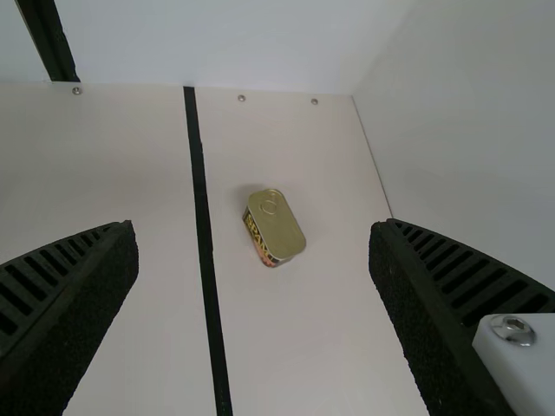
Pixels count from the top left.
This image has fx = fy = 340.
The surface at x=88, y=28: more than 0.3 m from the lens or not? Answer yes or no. Yes
